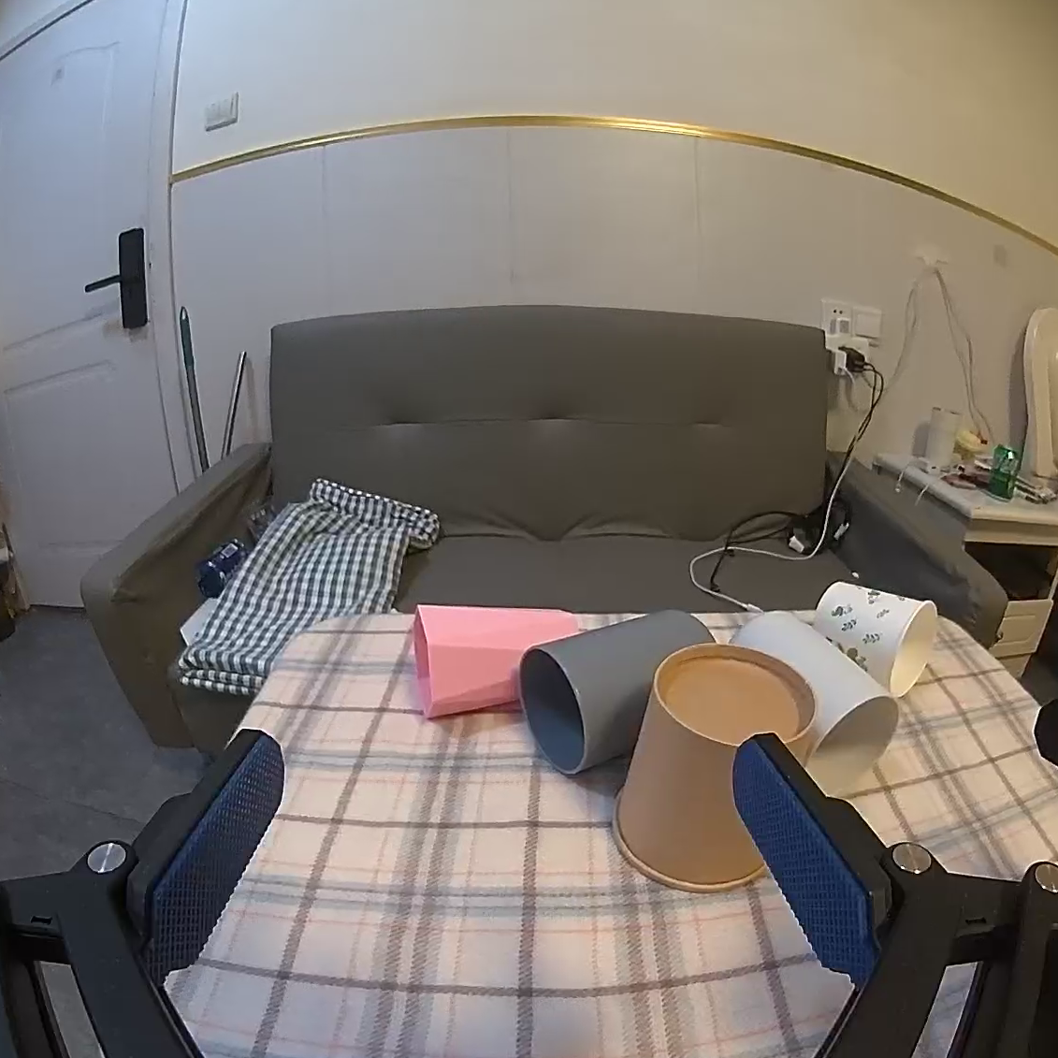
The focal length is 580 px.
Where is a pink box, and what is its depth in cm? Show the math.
Location: (468, 651)
Endpoints: (495, 608), (495, 707)
Size in pixels = 707 - 608 = 99 px
Real size: about 5.9 cm
Depth = focal length * real size / size in pixels = 580 * 5.9 / 99 = 34.6 cm
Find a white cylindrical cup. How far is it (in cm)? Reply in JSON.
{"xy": [889, 634], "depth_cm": 32.2}
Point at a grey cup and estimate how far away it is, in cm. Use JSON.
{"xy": [586, 685], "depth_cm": 27.2}
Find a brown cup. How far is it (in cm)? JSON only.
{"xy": [680, 833], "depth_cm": 21.9}
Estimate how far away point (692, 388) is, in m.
1.036
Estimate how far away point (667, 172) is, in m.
0.951
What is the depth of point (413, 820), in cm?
27.0
